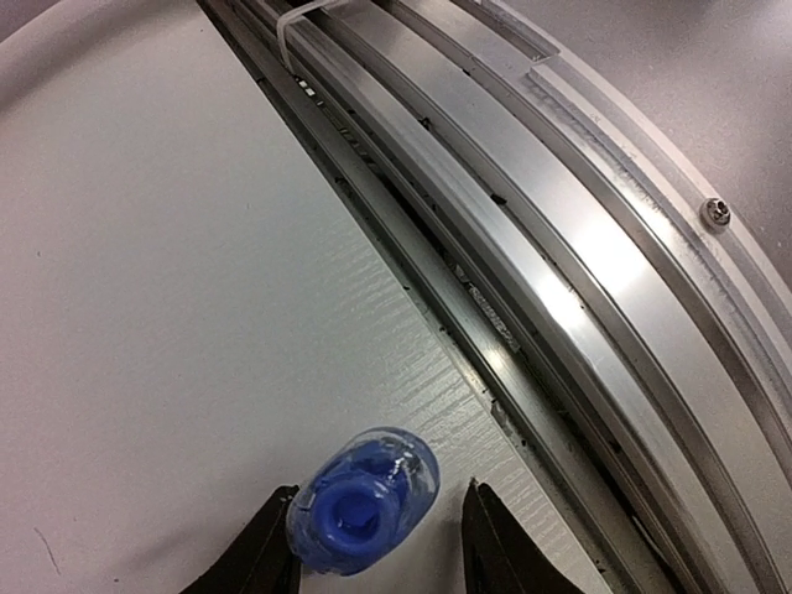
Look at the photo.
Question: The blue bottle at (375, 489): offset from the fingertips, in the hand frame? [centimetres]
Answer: Left by 0.1 centimeters, up by 3.0 centimeters and back by 1.7 centimeters.

